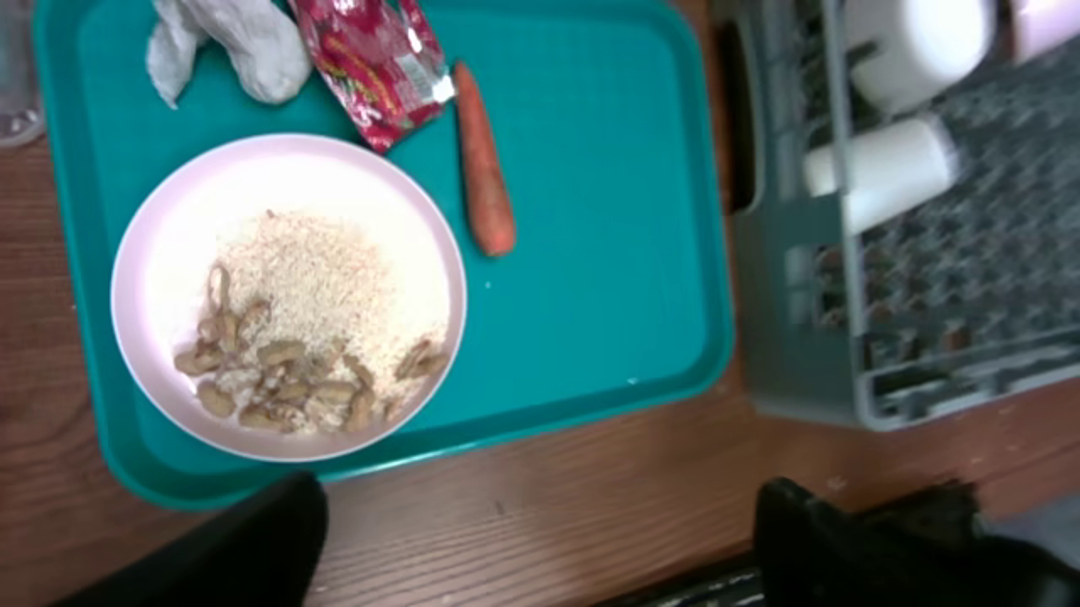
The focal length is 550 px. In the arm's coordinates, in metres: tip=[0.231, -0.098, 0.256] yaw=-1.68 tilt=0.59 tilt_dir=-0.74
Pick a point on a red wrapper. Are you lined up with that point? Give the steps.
Red wrapper: pixel (373, 44)
Where the gripper would land: (383, 362)
Offset right in the image ≈ -0.010 m
Offset up in the image ≈ 0.193 m
Image right, in the arm's axes = (cos(yaw), sin(yaw)) = (cos(-1.68), sin(-1.68)) = (-0.109, -0.994)
Image up, in the arm's axes = (-sin(yaw), cos(yaw)) = (0.994, -0.109)
Move = offset right × image right + offset up × image up = -0.010 × (-0.109, -0.994) + 0.193 × (0.994, -0.109) = (0.193, -0.011) m
New position = tip + move = (0.231, -0.098) + (0.193, -0.011) = (0.424, -0.109) m
Length of the move = √(0.193² + (-0.011)²) = 0.193 m
Lined up (within 0.02 m)? 0.193 ≥ 0.02, so no
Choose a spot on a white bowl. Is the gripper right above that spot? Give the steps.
White bowl: pixel (272, 169)
Where the gripper would land: (383, 362)
Offset right in the image ≈ -0.064 m
Offset up in the image ≈ 0.113 m
Image right, in the arm's axes = (cos(yaw), sin(yaw)) = (cos(-1.68), sin(-1.68)) = (-0.109, -0.994)
Image up, in the arm's axes = (-sin(yaw), cos(yaw)) = (0.994, -0.109)
Move = offset right × image right + offset up × image up = -0.064 × (-0.109, -0.994) + 0.113 × (0.994, -0.109) = (0.119, 0.051) m
New position = tip + move = (0.231, -0.098) + (0.119, 0.051) = (0.350, -0.047) m
Length of the move = √(0.119² + 0.051²) = 0.129 m
Lined up (within 0.02 m)? 0.129 ≥ 0.02, so no
